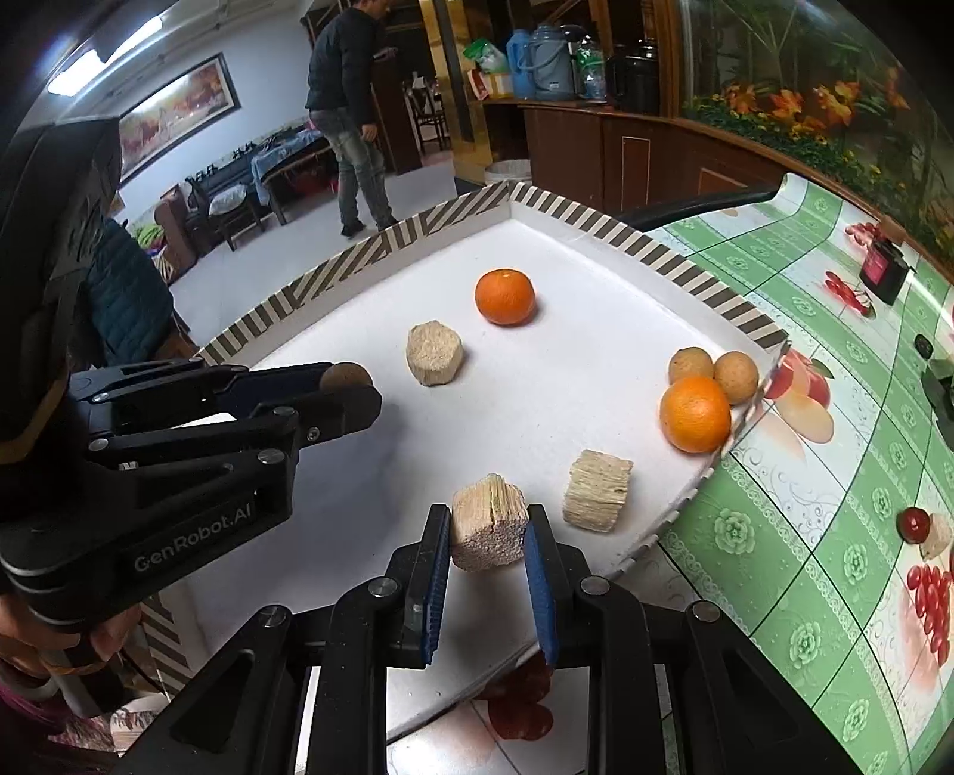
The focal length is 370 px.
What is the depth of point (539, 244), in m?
0.240
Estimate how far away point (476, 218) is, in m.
0.244
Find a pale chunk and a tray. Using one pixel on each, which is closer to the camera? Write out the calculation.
Pale chunk: at (488, 520), depth: about 10.8 cm
Tray: at (558, 386), depth: about 17.5 cm
Depths: 10.8 < 17.5
Closer: pale chunk
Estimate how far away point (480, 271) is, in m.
0.229
